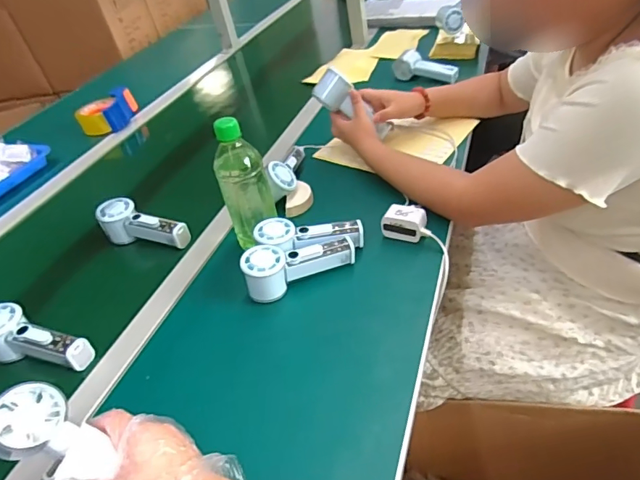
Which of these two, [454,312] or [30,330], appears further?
[454,312]

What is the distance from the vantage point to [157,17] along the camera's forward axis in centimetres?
213.0

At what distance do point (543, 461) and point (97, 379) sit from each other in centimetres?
83.9

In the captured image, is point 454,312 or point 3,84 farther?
point 3,84

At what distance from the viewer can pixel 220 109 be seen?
149.3cm

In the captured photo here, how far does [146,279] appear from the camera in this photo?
0.797 m

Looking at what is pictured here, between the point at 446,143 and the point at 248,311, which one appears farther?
the point at 446,143

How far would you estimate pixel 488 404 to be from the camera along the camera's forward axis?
791 millimetres

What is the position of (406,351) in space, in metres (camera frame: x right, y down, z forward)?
(0.104, 0.132, 0.545)

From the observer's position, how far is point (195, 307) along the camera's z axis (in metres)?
0.656

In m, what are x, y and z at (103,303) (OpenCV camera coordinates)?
(-0.328, 0.097, 0.738)

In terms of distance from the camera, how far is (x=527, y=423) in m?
0.906

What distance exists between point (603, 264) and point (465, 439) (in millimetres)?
411

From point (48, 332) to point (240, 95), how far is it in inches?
43.85

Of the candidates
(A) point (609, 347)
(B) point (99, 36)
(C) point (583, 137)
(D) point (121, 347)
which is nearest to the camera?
(C) point (583, 137)

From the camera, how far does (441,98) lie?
36.13 inches

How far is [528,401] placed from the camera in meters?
0.763

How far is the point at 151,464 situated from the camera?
0.421m

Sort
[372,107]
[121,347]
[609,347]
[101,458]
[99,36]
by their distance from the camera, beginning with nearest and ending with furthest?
[101,458], [121,347], [609,347], [372,107], [99,36]

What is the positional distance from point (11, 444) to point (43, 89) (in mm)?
1991

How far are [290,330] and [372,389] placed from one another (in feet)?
0.475

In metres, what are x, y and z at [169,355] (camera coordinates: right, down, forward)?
(-0.188, 0.146, 0.603)

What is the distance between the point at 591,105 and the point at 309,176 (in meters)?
0.487
